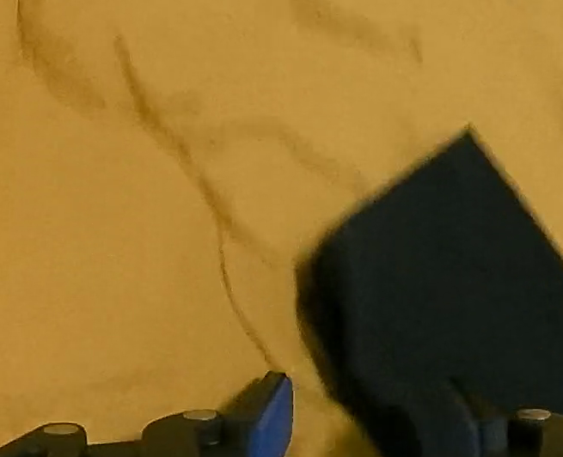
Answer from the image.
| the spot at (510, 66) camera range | 12 inches |
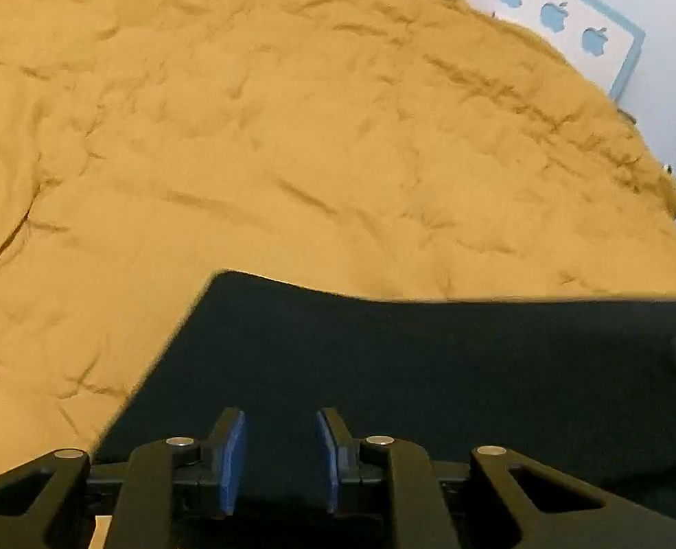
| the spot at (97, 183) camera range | 15 inches |
